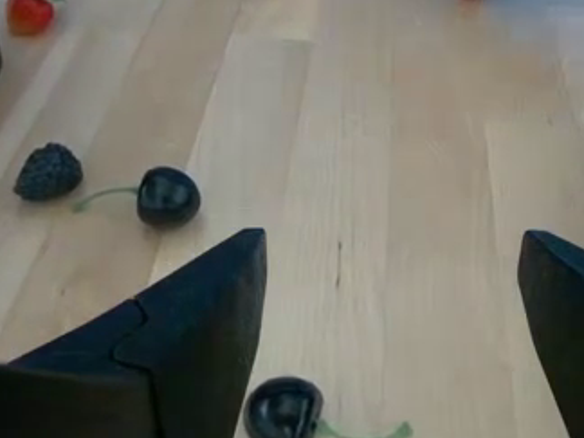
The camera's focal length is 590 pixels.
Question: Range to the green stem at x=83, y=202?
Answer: 24.9cm

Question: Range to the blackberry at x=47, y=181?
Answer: 24.1cm

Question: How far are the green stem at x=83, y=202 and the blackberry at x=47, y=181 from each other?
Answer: 1.7cm

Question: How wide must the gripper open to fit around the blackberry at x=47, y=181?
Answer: 2.6cm

